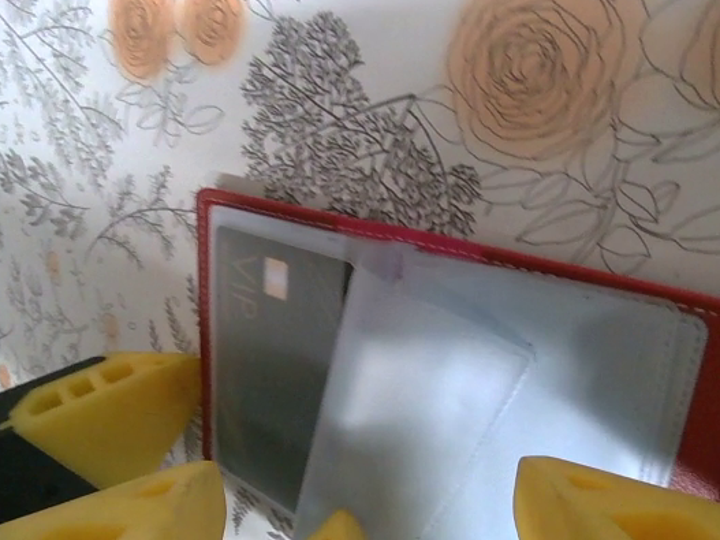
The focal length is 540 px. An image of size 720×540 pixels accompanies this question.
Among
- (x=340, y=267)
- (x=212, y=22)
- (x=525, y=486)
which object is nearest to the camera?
(x=525, y=486)

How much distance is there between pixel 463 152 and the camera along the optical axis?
0.397ft

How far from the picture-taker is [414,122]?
0.13 meters

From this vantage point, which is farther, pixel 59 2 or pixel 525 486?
pixel 59 2

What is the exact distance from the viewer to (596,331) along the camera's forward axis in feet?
0.33

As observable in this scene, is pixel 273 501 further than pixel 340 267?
Yes

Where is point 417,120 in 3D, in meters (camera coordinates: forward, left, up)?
(0.127, -0.014, 0.035)

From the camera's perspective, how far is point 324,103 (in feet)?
0.47

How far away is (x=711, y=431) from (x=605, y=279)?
0.03 meters

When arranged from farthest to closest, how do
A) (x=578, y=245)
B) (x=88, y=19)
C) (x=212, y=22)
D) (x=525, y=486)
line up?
(x=88, y=19) → (x=212, y=22) → (x=578, y=245) → (x=525, y=486)

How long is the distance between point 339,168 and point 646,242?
0.08 m

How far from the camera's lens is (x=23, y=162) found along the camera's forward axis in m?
0.27

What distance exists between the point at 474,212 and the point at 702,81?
0.161 feet

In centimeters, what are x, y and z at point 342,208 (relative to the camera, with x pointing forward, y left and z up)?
(14.6, 0.5, 1.7)

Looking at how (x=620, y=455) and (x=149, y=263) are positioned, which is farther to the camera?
(x=149, y=263)

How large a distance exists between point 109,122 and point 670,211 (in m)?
0.20

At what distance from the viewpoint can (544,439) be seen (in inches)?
4.39

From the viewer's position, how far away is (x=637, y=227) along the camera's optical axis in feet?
0.33

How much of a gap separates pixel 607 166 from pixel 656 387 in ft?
0.14

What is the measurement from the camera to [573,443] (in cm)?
10.8

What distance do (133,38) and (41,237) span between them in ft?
0.43

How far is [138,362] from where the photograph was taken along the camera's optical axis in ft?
0.61

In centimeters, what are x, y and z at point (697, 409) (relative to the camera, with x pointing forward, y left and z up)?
(9.4, -6.1, -2.5)
